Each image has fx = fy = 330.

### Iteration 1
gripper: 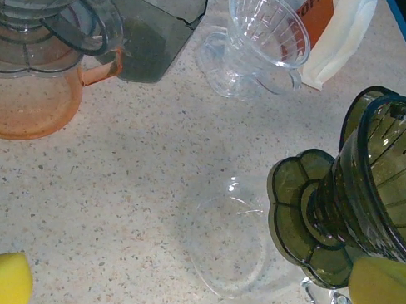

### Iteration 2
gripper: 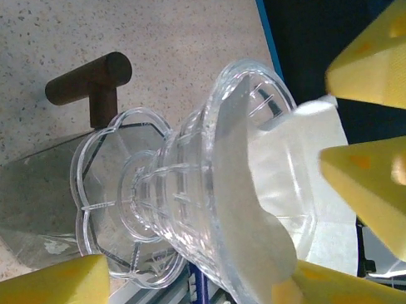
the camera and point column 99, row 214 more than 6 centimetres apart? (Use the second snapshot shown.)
Yes.
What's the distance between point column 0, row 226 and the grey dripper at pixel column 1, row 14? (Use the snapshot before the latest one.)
About 15 centimetres, straight-line.
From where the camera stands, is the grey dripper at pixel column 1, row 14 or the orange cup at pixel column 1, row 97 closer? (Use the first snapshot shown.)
Closer: the grey dripper
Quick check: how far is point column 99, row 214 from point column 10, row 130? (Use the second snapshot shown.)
Around 12 centimetres, point to point.
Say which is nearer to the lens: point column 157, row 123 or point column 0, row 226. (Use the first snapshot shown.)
Point column 0, row 226 is nearer the lens.
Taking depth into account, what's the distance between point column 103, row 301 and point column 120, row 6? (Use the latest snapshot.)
Just about 31 centimetres.
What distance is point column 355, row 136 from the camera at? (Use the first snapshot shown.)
The camera is 16 centimetres from point column 355, row 136.
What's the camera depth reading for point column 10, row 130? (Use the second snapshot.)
I'd estimate 22 centimetres.
